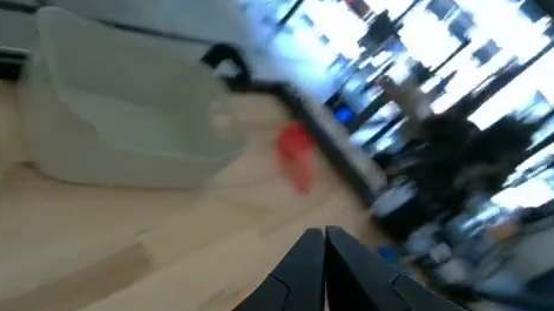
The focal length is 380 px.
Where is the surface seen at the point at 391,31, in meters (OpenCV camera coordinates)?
(0.953, -1.031, 3.192)

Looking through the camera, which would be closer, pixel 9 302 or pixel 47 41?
pixel 9 302

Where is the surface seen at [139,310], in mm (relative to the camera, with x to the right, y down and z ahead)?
(-113, 127, 307)

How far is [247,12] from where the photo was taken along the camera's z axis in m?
3.769

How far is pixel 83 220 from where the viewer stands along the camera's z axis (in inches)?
13.34

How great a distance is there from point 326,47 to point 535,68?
5.384 feet

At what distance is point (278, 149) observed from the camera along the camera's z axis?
0.727 m

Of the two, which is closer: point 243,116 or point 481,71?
point 243,116

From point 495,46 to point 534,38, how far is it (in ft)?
0.849

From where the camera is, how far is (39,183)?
0.337 metres

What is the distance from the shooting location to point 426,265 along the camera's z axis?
729 mm

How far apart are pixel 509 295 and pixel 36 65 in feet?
2.694

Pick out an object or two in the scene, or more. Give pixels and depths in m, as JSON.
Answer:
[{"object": "table", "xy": [249, 232], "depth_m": 0.480}]

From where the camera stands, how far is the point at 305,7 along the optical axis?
3.444 metres

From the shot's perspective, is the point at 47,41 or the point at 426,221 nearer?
the point at 47,41

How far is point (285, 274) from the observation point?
73mm

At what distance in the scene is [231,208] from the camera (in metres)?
0.495

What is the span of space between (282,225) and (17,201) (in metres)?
0.323
